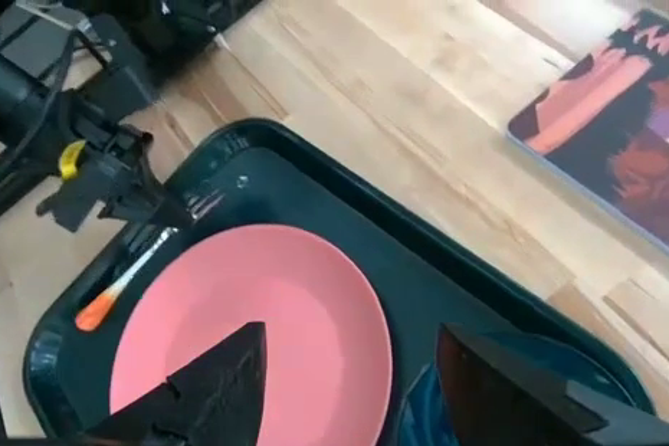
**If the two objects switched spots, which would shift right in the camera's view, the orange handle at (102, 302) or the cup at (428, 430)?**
the orange handle

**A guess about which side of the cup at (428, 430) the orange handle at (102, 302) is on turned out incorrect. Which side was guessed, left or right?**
right

